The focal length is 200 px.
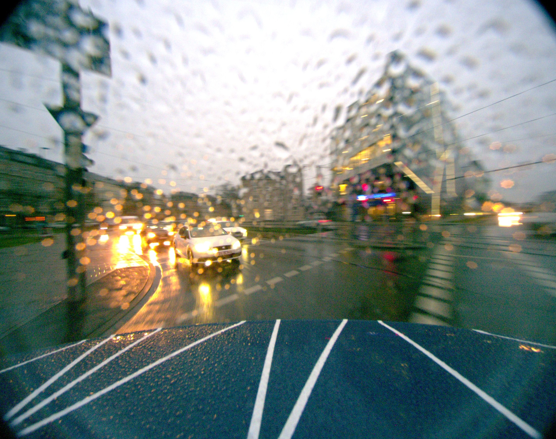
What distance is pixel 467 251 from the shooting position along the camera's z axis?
25.0 ft

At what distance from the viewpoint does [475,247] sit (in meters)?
8.36

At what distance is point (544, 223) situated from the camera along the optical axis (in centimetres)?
1106

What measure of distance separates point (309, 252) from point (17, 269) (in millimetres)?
10745

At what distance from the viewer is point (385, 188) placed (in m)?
45.8

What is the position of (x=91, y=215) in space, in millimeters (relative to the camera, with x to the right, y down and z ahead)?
(-62553, -1241, 66514)

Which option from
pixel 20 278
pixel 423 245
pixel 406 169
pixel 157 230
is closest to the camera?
pixel 20 278

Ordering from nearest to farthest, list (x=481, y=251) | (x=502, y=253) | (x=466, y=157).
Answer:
(x=502, y=253) < (x=481, y=251) < (x=466, y=157)

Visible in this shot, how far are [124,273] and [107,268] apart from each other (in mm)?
1407

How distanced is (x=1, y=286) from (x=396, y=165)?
31411 millimetres

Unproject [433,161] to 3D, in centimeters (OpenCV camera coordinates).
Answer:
(2833, -1055, 3605)

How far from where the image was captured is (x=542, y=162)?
1742cm

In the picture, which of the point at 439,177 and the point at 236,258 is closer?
the point at 236,258

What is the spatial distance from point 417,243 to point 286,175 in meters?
46.5

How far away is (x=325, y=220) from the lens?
24.1m

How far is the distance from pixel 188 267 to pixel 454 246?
11065 mm

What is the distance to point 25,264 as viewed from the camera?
7.89m

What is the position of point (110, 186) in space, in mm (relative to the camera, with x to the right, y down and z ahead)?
(-63820, -12629, 75567)

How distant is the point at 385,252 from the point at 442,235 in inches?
324

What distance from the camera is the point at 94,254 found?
34.0ft

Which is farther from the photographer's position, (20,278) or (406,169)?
(406,169)

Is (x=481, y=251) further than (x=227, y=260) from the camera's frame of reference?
Yes

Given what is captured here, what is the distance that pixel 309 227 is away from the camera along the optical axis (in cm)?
2595
